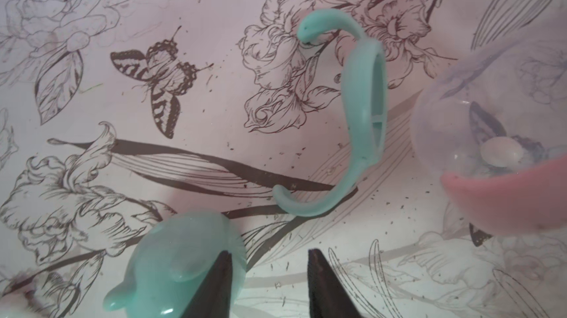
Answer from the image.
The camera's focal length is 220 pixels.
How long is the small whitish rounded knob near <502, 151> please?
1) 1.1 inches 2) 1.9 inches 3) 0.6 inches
1
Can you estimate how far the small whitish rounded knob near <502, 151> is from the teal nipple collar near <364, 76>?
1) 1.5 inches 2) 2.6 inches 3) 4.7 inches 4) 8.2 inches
3
